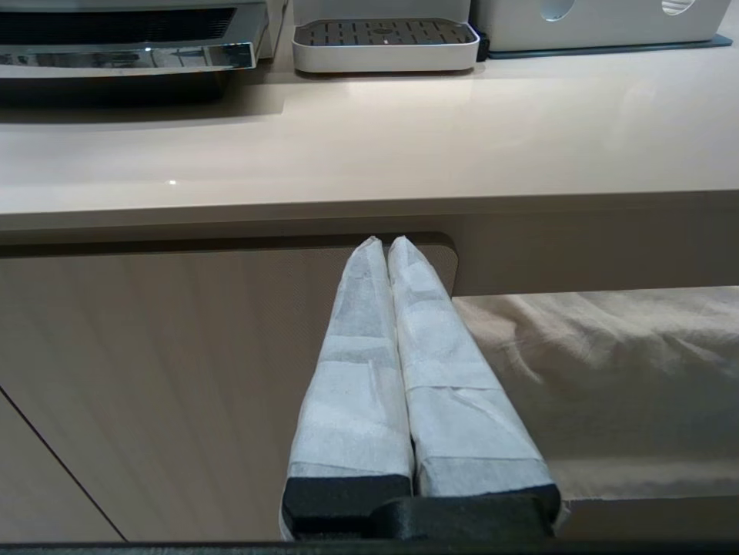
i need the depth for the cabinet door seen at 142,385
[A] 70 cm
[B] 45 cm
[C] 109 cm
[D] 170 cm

B

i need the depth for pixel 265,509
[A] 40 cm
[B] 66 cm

B

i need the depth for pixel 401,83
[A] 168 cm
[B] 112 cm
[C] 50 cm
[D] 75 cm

C

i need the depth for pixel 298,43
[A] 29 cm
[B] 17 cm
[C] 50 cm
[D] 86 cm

C

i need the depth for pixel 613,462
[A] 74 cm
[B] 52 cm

A

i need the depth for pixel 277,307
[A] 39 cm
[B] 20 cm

A

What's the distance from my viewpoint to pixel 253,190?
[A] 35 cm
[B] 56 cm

A

